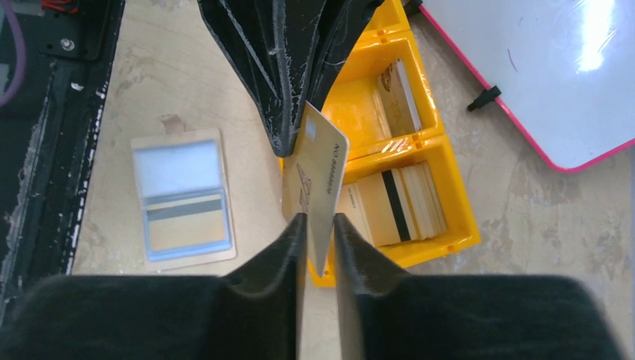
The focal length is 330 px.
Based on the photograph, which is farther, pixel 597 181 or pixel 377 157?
pixel 597 181

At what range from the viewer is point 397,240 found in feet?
1.252

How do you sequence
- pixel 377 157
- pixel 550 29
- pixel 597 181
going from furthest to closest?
pixel 597 181 → pixel 550 29 → pixel 377 157

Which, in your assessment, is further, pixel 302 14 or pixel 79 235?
pixel 79 235

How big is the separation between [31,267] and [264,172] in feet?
0.920

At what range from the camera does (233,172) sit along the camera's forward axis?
0.398 m

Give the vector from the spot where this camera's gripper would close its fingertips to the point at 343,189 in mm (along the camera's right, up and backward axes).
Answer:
(26, 11, -249)

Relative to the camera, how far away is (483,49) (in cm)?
39.4

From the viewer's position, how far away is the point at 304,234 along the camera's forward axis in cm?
11.8

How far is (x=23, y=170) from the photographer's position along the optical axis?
37.0 cm

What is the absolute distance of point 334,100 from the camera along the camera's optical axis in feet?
1.362

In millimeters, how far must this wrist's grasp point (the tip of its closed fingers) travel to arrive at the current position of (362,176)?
241

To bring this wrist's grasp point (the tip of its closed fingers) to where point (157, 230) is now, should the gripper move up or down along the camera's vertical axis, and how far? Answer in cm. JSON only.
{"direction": "down", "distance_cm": 3.7}

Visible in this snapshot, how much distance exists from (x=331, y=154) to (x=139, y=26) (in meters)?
0.412

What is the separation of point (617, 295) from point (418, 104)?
36.9cm

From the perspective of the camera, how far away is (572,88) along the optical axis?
1.184 feet

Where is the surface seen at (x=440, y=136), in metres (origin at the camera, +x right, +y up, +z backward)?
(0.123, 0.051, -0.341)

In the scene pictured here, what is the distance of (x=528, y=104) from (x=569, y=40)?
0.246 feet

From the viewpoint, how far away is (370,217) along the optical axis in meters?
0.396

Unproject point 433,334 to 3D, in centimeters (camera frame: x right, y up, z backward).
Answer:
(1.0, -1.4, -3.0)

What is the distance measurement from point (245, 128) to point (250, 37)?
28.1cm

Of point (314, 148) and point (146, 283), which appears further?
point (314, 148)

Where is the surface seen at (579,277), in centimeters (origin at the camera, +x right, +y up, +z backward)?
(33.5, -12.0, -42.0)

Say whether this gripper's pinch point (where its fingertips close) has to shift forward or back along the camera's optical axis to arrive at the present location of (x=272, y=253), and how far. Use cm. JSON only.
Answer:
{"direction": "back", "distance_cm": 5.5}

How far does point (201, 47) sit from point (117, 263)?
11.06 inches

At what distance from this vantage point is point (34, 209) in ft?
1.208

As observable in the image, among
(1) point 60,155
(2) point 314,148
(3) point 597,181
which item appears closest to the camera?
(2) point 314,148
